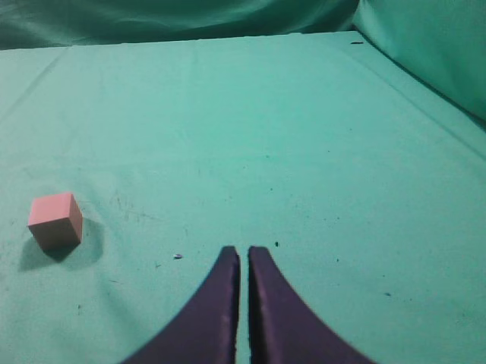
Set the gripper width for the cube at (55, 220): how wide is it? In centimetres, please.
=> about 4.1 centimetres
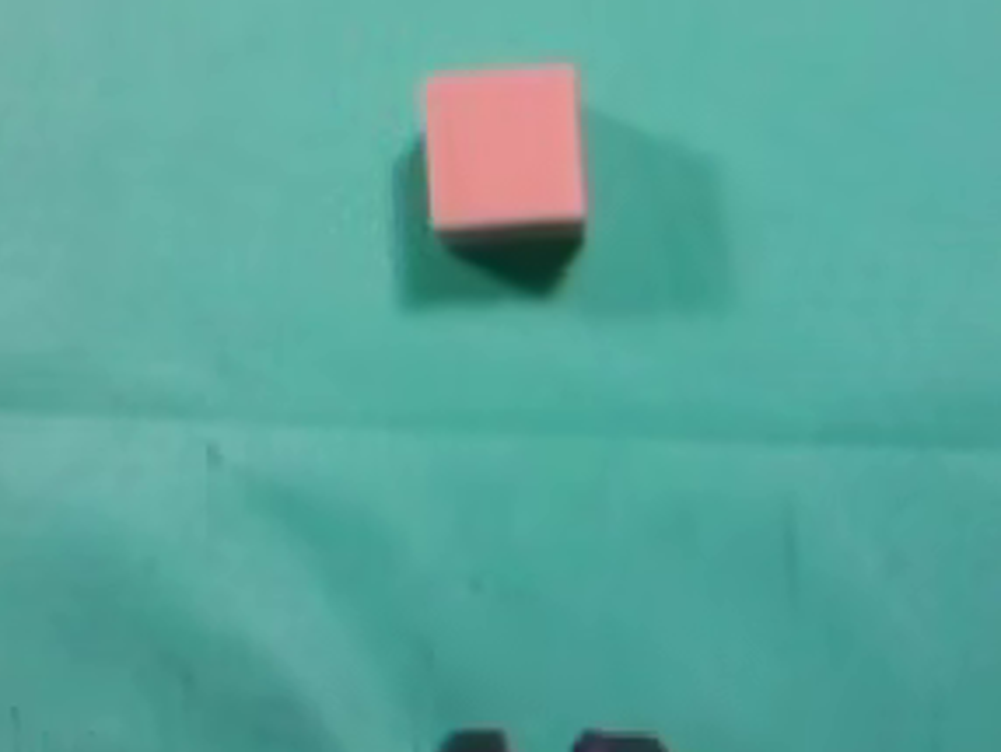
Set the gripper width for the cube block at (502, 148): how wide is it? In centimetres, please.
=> about 3.0 centimetres
